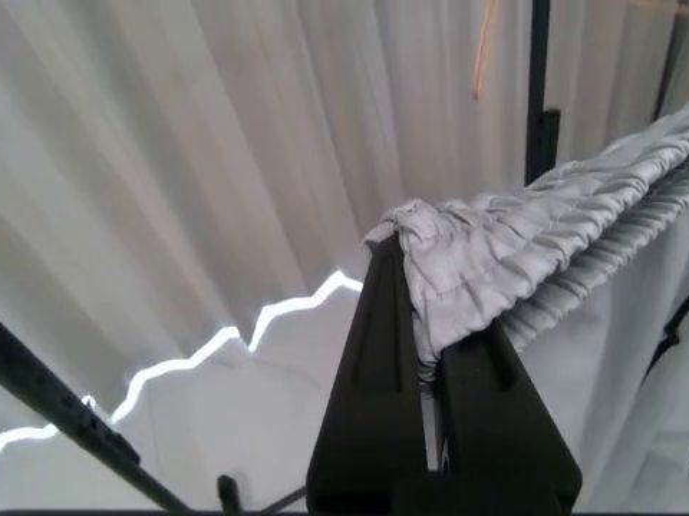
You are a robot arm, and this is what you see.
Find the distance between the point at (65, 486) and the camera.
approximately 121.5 centimeters

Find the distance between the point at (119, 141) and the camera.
approximately 106.2 centimeters

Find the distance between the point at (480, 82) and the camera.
approximately 135.0 centimeters

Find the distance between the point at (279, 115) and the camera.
approximately 117.4 centimeters

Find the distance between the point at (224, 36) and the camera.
approximately 103.4 centimeters

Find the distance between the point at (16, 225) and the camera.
approximately 108.1 centimeters

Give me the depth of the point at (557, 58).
approximately 136.5 centimeters

